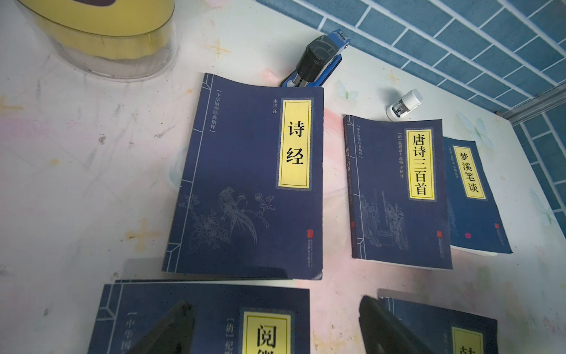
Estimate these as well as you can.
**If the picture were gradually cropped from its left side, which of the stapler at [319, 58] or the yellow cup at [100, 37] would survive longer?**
The stapler.

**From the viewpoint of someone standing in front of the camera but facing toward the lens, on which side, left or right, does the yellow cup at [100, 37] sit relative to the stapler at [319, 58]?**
Right.

